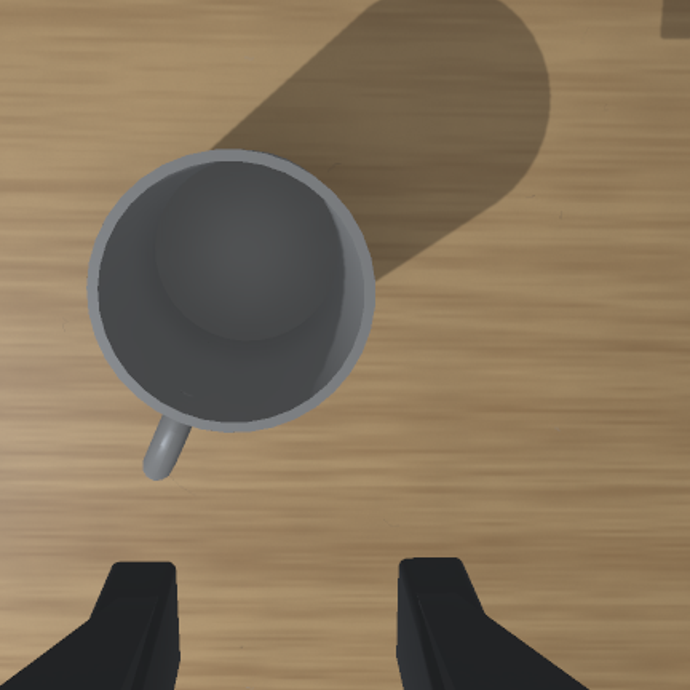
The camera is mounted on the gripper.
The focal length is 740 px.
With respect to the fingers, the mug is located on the left.
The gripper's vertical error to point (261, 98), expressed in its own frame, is 90mm up.
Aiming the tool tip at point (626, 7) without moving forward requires 128mm to the right and 123mm up.
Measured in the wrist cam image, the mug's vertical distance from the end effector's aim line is 14mm up.
